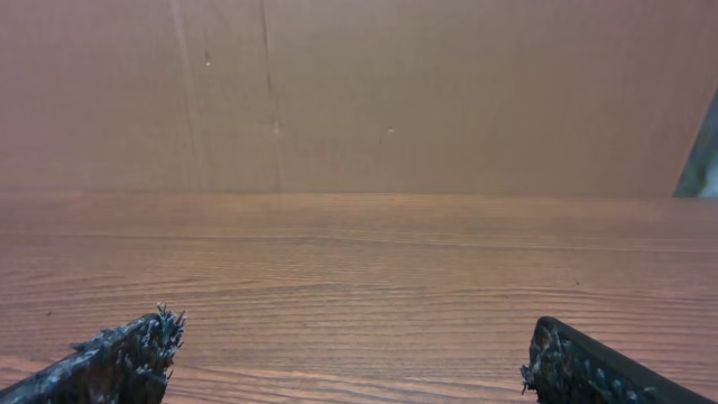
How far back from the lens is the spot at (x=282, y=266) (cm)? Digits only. 44.3
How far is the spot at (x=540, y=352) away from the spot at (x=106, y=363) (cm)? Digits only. 9.7
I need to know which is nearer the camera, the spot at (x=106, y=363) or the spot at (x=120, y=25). spot at (x=106, y=363)
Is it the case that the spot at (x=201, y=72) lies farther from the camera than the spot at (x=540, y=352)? yes
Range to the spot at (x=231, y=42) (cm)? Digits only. 55.9
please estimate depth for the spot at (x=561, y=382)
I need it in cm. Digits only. 8.2
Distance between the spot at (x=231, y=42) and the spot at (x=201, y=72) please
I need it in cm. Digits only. 7.2
